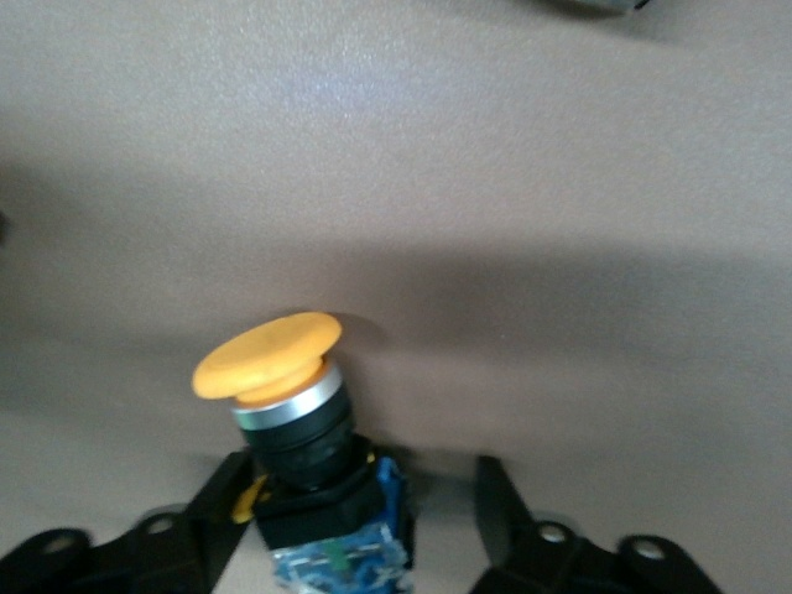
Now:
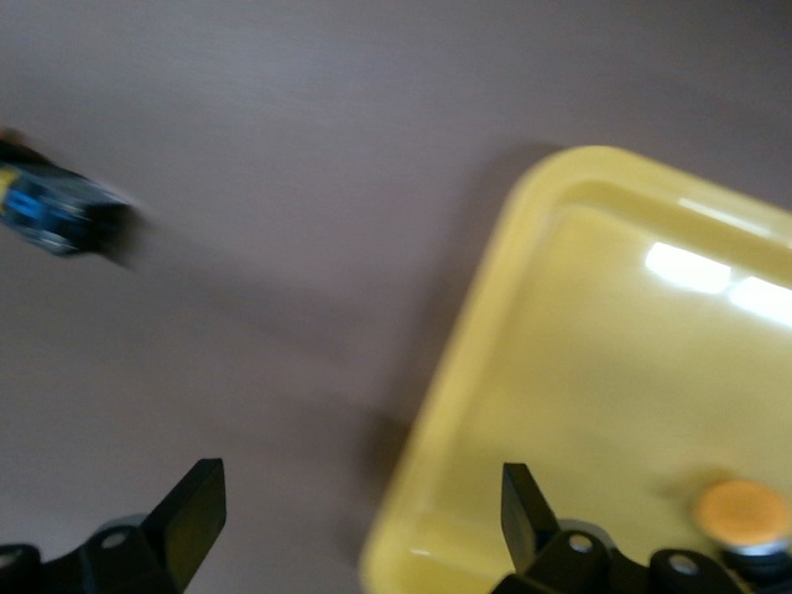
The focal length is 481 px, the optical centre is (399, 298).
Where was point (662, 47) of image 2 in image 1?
out of view
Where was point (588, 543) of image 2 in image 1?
on the gripper
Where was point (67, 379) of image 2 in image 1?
[544, 338]
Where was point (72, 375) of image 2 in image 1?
[555, 327]
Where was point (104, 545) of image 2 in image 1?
on the gripper
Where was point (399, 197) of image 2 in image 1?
out of view
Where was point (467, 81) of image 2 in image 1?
out of view
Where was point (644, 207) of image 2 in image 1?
out of view
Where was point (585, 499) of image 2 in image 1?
out of view
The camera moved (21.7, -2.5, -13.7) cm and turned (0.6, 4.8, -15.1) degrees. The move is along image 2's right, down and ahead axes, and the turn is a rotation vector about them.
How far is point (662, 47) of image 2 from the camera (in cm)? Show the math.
Same point in image 1: out of view, so can't triangulate
Depth ≈ 22.0 cm
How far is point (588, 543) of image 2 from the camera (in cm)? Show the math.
Same point in image 1: it moves with the camera, so can't triangulate
Depth ≈ 10.2 cm
